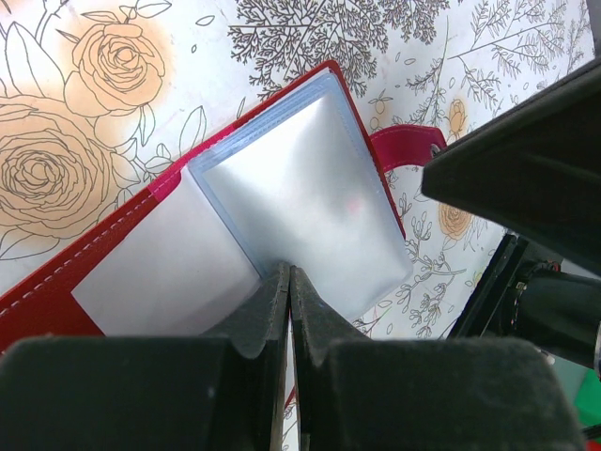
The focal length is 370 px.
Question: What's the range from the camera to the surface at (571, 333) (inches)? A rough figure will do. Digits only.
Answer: 10

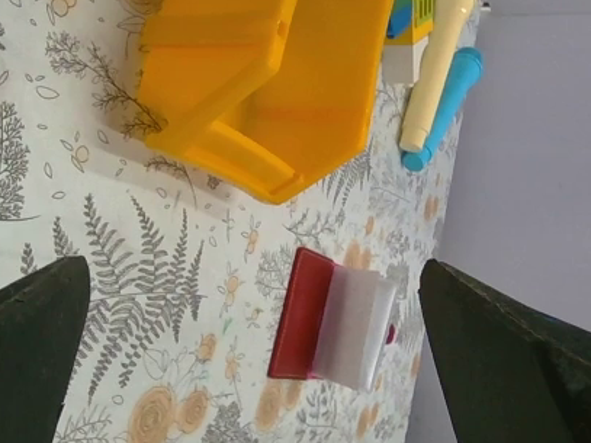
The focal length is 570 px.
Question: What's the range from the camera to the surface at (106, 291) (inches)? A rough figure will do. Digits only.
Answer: 11

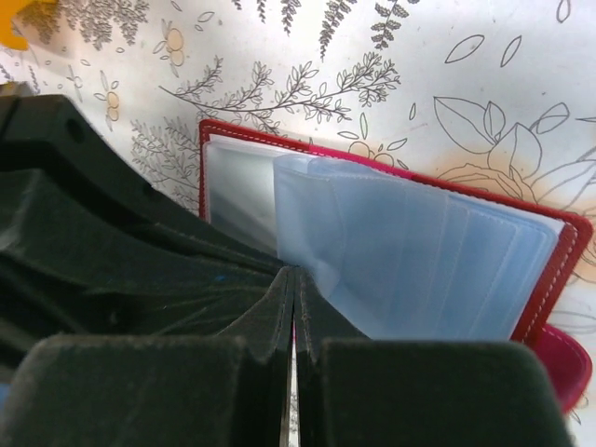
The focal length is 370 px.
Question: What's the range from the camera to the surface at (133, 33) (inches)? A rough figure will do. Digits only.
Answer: 7

